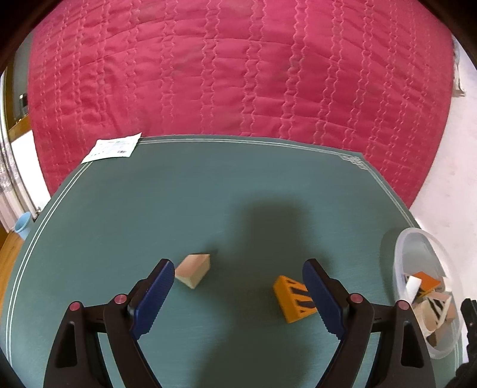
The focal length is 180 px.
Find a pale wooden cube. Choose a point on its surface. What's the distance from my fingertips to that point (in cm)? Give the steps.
Where the fingertips would meet: pixel (239, 257), depth ≈ 13.1 cm
Pale wooden cube: pixel (193, 268), depth ≈ 15.8 cm
Forward = object depth − fingertip depth = 15.8 − 13.1 = 2.7 cm
Right of the fingertips ≈ -4.3 cm
Down from the fingertips ≈ 1.9 cm
Straight-line distance = √(forward² + right² + down²) = √(2.7² + (-4.3)² + 1.9²) = 5.4 cm
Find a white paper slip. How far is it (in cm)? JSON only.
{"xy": [121, 147], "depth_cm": 35.0}
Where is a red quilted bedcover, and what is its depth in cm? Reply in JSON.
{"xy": [360, 76], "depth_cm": 31.1}
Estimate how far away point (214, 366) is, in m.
0.111
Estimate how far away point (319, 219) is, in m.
0.250
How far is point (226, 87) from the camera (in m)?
0.358
